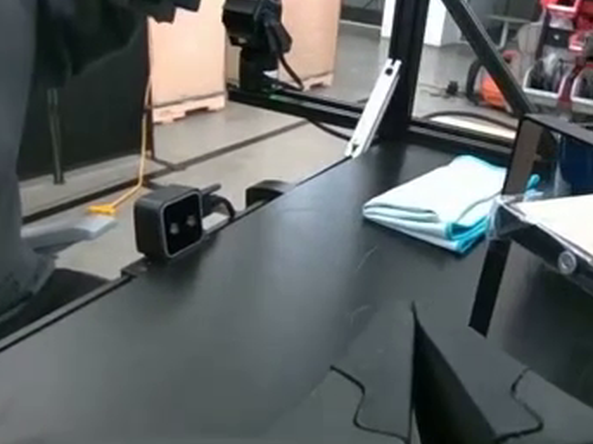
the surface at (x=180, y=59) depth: 301 cm
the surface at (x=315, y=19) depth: 350 cm
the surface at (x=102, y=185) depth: 254 cm
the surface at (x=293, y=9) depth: 339 cm
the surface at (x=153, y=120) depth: 283 cm
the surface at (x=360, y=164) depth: 66 cm
